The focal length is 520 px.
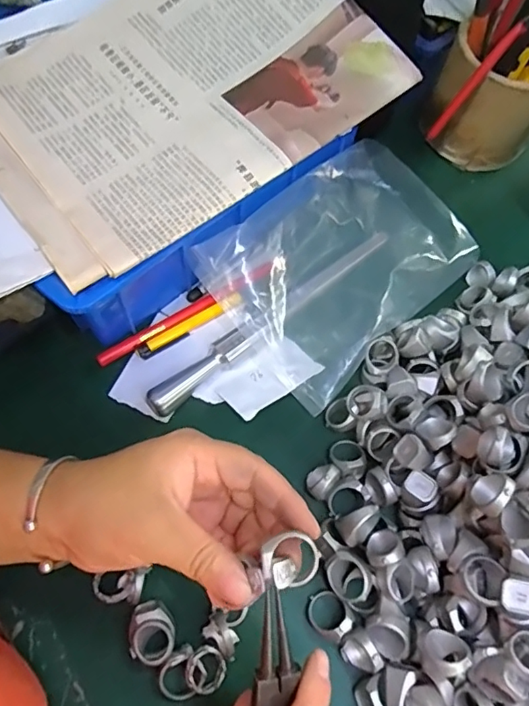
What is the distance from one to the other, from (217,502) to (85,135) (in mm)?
255

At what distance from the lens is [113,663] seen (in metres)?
0.306

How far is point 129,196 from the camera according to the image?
0.329 metres

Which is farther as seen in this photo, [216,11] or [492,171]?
[492,171]

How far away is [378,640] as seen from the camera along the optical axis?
0.309 meters

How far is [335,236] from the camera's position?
420mm

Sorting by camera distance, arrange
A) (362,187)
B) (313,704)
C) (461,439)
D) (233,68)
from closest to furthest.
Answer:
(313,704) → (461,439) → (233,68) → (362,187)

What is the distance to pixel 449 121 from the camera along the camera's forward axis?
454 millimetres

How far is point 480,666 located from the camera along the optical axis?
281 mm

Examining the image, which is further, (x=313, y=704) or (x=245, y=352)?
(x=245, y=352)

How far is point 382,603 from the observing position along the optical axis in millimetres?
308

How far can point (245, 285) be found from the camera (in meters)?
0.374

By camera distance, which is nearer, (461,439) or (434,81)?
(461,439)

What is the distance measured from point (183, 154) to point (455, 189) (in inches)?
10.26

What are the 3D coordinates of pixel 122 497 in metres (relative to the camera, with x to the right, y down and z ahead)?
(-0.065, 0.066, 0.237)

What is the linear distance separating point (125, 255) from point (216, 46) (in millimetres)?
178

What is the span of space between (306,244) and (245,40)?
150 millimetres

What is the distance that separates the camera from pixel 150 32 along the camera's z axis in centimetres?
37.2

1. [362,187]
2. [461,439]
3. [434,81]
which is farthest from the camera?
[434,81]

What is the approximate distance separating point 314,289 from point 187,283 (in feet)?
0.326

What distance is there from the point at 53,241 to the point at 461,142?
357mm

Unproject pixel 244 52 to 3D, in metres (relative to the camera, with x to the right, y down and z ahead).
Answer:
(-0.014, -0.213, 0.370)

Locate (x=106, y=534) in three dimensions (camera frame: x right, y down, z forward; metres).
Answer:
(-0.069, 0.080, 0.228)
